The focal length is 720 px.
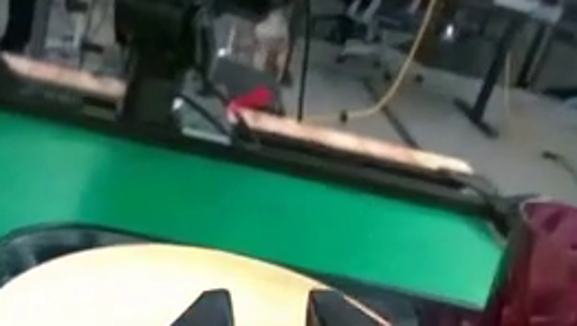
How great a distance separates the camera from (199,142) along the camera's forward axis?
70.3 cm

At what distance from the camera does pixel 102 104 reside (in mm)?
712

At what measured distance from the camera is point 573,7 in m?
4.934

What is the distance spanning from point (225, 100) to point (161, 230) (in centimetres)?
21.2

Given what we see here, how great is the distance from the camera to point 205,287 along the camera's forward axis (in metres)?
0.434

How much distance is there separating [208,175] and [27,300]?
12.74 inches

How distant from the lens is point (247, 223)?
59.4 cm

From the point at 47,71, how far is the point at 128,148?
164mm

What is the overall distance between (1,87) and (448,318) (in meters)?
0.465

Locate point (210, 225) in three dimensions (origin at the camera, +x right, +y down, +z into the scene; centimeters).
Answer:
(-6.4, 5.0, 57.1)

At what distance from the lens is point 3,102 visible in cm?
67.2

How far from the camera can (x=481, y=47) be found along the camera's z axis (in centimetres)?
479.7

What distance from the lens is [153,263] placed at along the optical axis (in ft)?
1.389

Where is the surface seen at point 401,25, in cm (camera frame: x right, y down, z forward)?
(69.2, -85.3, 465.1)

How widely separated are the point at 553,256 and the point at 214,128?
0.387m

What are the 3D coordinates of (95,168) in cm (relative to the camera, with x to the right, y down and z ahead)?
(-16.7, 0.5, 60.8)

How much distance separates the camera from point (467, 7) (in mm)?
4691
